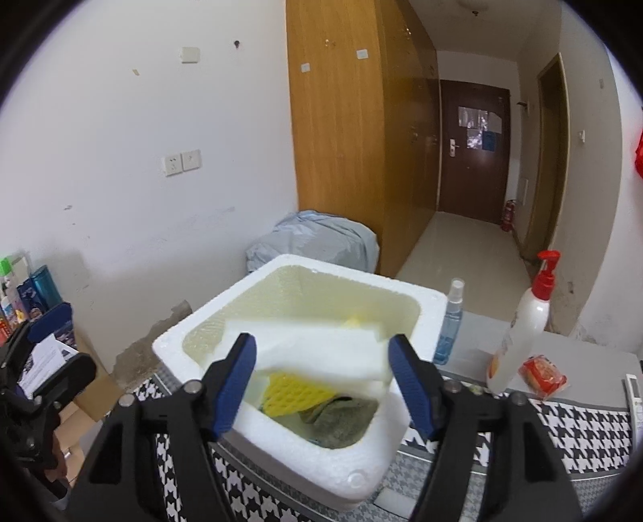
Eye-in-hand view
* **camera-to-white pump bottle located at (523, 325) distance:** 7.8 inches
* **viewer distance to the white foam box located at (354, 474):** 3.2 inches
* **the white cloth located at (318, 353) camera range:** 7.6 inches
* **the spot at pixel (377, 124) observed depth:** 42.0 inches
* **range to the blue spray bottle located at (450, 321):** 10.9 inches
* **camera-to-spot at pixel (473, 388) distance:** 10.2 inches
* **est. distance the white foam box located at (354, 474) to the white cloth located at (318, 353):** 4.6 inches
